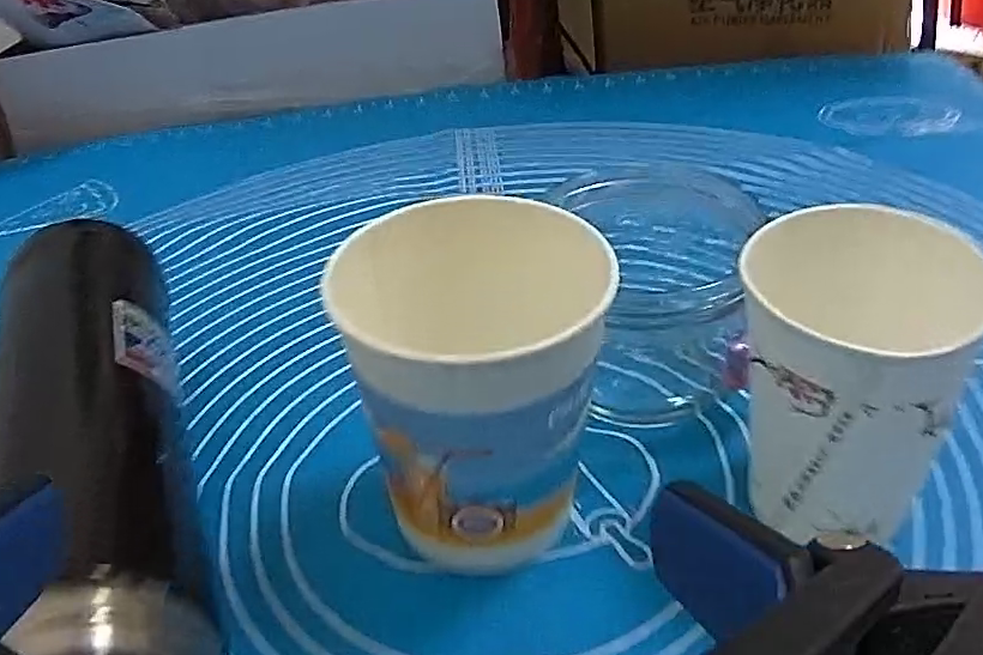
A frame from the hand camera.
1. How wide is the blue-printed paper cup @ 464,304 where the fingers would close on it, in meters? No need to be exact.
For the blue-printed paper cup @ 464,304, the width is 0.06 meters.
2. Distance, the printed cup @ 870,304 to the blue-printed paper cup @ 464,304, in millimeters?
In the real scene, the printed cup @ 870,304 and the blue-printed paper cup @ 464,304 are separated by 114 millimeters, point to point.
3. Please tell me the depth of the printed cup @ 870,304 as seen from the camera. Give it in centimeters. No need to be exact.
The camera sees the printed cup @ 870,304 at a depth of 22 centimeters.
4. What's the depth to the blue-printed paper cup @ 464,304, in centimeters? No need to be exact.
The camera is separated from the blue-printed paper cup @ 464,304 by 24 centimeters.
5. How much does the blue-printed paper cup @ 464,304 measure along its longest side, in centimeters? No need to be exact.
Based on the photo, the length of the blue-printed paper cup @ 464,304 is estimated at 10 centimeters.
